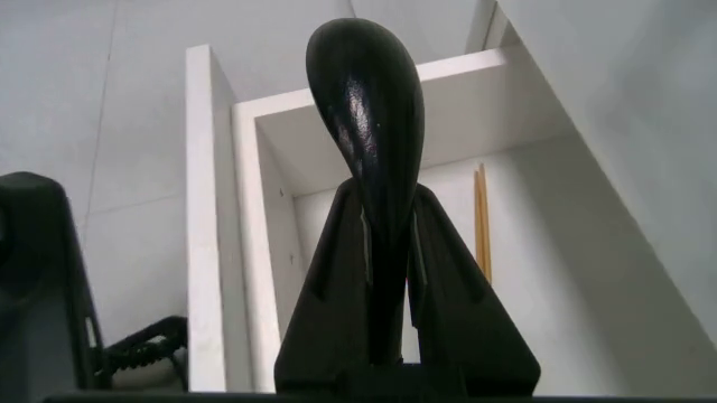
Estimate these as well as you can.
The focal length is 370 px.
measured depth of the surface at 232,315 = 203 mm.
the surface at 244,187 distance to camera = 266 mm.
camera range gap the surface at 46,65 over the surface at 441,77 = 918 mm.
